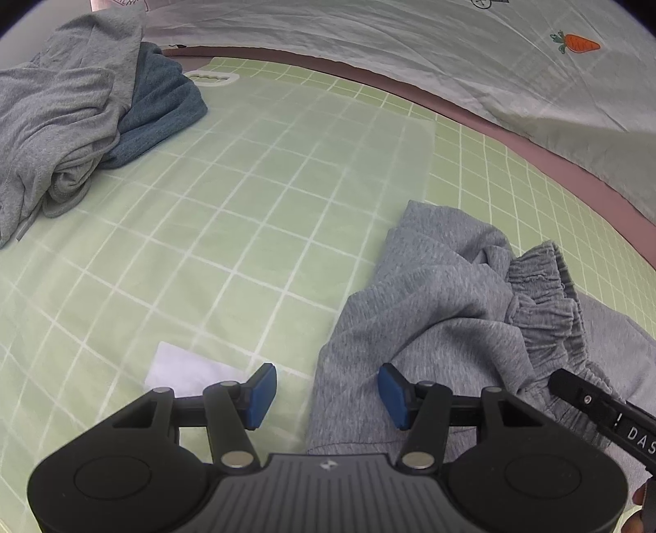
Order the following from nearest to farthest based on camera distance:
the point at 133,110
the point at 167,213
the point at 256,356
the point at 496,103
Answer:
the point at 256,356
the point at 167,213
the point at 133,110
the point at 496,103

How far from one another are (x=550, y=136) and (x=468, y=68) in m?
0.16

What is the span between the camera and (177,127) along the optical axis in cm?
25.6

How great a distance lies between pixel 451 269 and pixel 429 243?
3.9 centimetres

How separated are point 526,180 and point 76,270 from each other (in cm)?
51.6

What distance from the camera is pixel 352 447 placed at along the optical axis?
0.452 feet

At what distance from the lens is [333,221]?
0.23 metres

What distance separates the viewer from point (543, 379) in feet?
0.53

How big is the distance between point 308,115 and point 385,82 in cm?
16.3

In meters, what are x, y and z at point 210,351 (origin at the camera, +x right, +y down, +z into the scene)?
(-0.071, 0.032, 0.174)

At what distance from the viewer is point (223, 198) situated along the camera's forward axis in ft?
0.75

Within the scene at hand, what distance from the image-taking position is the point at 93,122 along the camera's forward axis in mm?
194

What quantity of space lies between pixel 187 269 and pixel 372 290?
0.412ft

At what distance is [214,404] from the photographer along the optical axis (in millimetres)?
85

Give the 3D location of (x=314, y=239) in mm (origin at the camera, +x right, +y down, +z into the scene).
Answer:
(-10, -44, 223)

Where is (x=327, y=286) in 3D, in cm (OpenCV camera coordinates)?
(0.0, -0.8, 20.7)

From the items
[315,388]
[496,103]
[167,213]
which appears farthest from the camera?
[496,103]

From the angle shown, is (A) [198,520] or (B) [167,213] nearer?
(A) [198,520]

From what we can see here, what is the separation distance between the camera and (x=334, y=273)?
212 mm

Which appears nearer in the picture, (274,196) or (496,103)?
(274,196)

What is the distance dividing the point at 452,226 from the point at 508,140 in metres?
0.29

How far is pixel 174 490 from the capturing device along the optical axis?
0.152 feet

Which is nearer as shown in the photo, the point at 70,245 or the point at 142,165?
the point at 70,245
